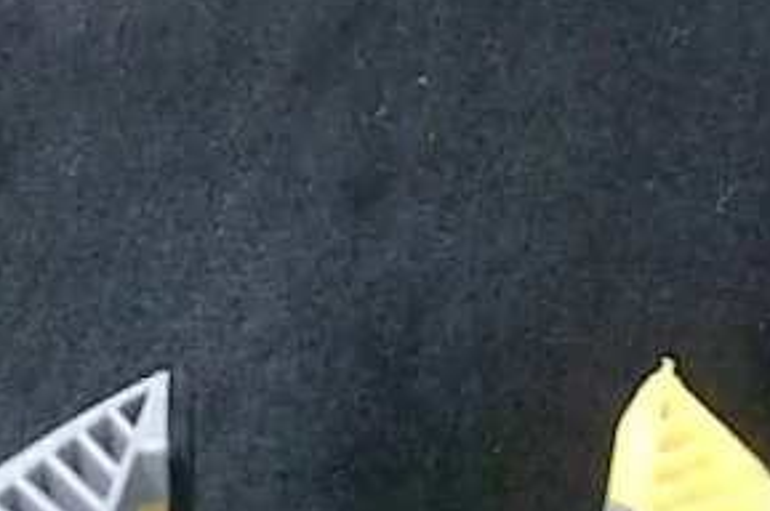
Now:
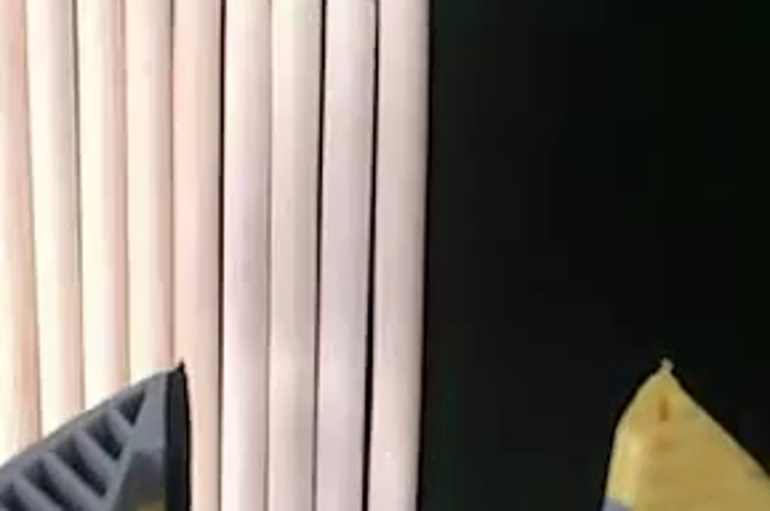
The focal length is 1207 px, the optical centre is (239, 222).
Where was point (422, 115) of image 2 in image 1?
out of view
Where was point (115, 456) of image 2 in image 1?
on the gripper
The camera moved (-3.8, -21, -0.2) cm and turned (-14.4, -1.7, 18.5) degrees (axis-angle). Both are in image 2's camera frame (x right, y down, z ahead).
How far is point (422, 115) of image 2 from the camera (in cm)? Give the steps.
Same point in image 1: out of view, so can't triangulate
Depth ≈ 13.6 cm
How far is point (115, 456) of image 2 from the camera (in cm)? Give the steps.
Same point in image 1: it moves with the camera, so can't triangulate
Depth ≈ 11.9 cm
